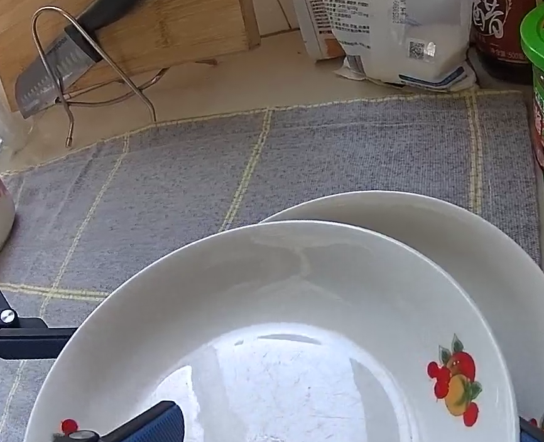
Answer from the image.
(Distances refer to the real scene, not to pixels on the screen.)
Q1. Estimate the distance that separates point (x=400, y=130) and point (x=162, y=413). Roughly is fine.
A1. 222 mm

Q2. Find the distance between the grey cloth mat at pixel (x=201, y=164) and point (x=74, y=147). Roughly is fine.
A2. 205 mm

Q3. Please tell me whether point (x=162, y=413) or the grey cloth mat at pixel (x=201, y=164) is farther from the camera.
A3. The grey cloth mat at pixel (x=201, y=164)

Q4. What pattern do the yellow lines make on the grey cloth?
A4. A grid of large checks

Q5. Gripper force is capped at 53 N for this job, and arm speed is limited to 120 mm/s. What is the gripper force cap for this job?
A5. 53 N

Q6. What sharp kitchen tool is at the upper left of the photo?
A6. A knife

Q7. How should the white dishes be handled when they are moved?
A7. Gently by the rim, without knocking them

